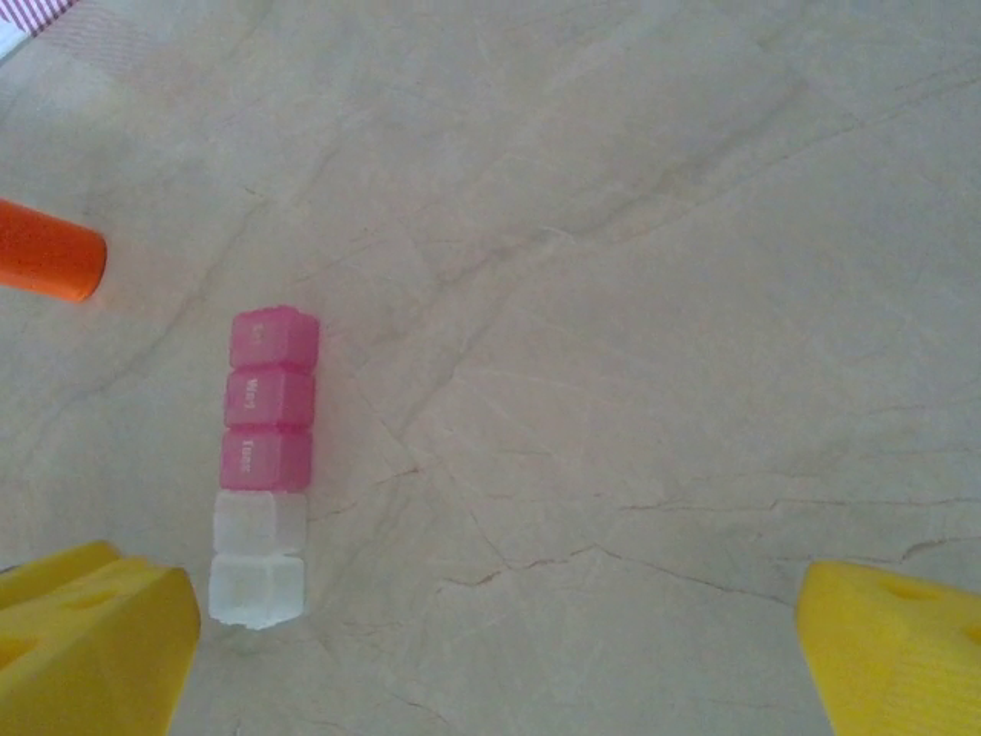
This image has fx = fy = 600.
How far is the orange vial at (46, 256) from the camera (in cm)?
40.0
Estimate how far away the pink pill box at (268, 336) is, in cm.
30.0
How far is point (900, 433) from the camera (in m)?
0.172
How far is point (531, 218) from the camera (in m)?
0.247
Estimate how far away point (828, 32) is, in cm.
19.9
